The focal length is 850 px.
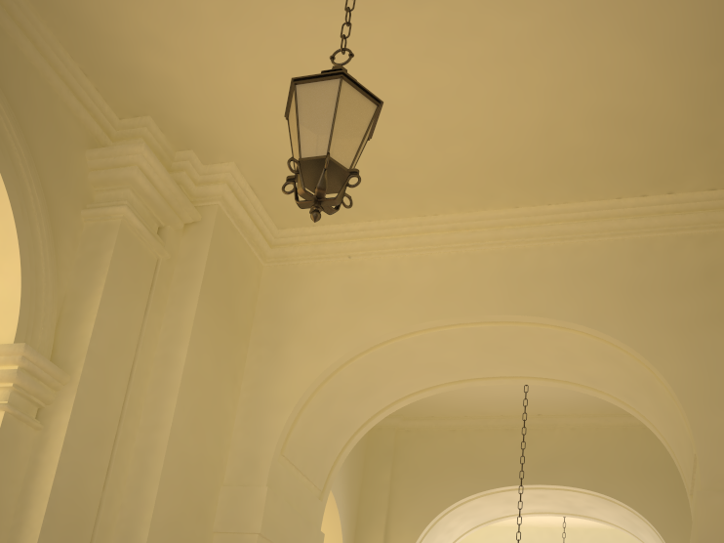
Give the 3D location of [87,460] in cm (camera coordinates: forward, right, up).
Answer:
(626, -205, -139)

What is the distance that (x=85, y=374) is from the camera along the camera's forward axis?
6371mm

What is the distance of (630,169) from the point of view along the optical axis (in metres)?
7.30

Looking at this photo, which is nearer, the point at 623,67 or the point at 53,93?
the point at 623,67

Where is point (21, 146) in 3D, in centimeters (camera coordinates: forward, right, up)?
(646, -243, 87)

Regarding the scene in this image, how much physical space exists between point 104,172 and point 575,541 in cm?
1194

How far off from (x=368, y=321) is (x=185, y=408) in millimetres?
1906

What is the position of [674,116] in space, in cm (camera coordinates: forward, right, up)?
(676, 236, 114)

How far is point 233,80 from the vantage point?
7.03 m

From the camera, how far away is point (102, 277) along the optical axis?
678cm

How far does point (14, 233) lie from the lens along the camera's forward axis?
6.28m

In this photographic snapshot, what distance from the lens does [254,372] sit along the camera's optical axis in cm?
805

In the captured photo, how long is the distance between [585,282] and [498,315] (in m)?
0.80

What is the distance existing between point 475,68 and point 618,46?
100cm

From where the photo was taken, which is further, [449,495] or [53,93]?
[449,495]

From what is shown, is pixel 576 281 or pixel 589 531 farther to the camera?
pixel 589 531

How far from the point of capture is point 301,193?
4.02m

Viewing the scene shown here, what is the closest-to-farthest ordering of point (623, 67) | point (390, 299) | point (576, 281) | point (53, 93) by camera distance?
point (623, 67) → point (53, 93) → point (576, 281) → point (390, 299)

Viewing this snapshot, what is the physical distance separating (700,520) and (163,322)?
461 centimetres

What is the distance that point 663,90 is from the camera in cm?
656

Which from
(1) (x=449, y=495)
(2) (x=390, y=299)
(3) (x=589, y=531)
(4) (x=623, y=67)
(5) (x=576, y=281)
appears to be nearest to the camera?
(4) (x=623, y=67)

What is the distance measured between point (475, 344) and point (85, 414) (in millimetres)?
3612

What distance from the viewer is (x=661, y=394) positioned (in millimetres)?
7103
